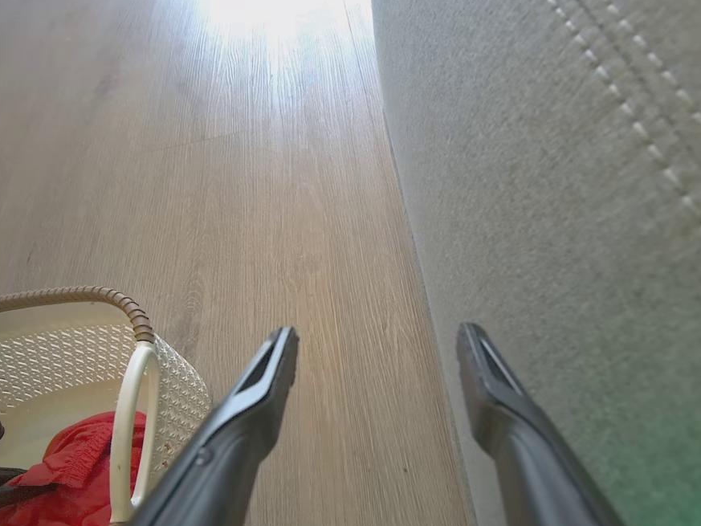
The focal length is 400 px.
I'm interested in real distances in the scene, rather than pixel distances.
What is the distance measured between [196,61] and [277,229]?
42.5cm

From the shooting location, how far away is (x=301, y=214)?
1.616 ft

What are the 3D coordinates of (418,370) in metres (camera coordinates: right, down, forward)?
(0.065, 0.102, 0.372)

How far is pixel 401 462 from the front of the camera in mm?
335

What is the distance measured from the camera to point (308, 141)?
55.5 centimetres

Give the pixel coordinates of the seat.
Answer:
(622, 184)

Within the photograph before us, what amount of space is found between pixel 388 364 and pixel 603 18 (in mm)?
333

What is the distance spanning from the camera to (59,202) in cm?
58.8

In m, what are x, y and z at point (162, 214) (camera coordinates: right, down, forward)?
(-0.246, -0.064, 0.534)

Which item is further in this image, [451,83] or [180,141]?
[180,141]

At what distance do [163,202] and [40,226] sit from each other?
187 mm

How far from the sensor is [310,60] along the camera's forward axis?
0.651 meters

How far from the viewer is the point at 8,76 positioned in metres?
0.822

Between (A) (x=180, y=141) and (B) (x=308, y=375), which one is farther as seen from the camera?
(A) (x=180, y=141)

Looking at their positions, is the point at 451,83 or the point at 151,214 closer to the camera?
the point at 451,83

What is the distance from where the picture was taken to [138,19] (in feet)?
2.737

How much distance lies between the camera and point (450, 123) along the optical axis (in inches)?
7.22

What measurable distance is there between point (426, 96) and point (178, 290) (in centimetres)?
36.6
